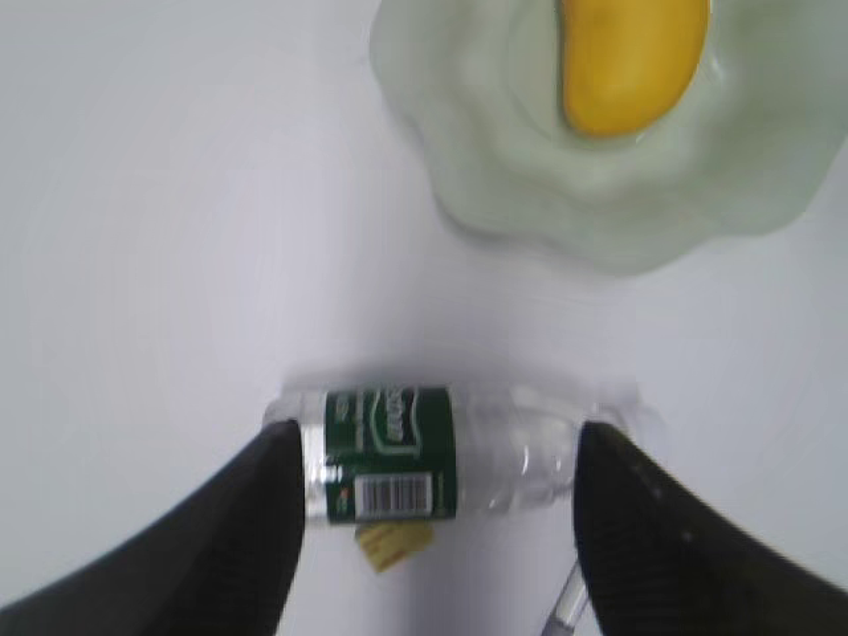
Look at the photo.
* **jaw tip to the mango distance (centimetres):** 22.2
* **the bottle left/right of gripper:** right
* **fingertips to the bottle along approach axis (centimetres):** 13.1
